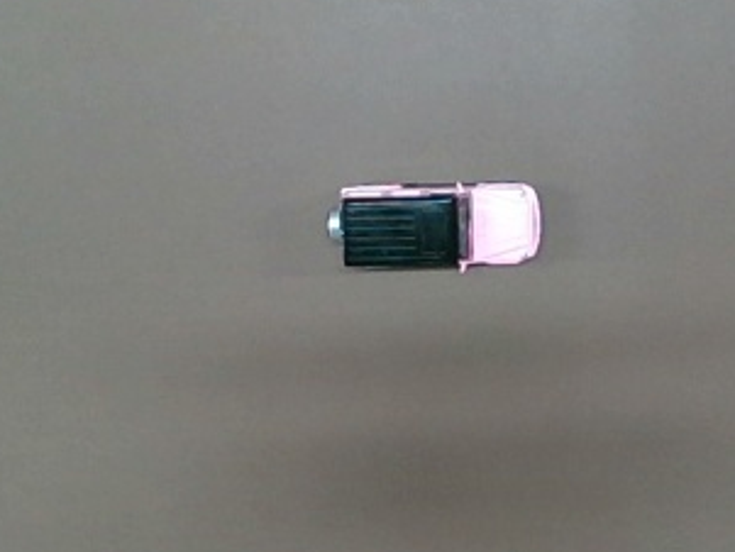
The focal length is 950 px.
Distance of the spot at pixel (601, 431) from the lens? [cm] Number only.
62.7

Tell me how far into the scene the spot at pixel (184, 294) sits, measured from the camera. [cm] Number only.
65.2

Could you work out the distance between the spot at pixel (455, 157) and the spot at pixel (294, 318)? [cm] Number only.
15.3

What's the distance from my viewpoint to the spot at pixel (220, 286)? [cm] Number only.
64.7

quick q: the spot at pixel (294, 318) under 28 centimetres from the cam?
no

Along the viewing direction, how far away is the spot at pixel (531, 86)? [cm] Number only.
59.6

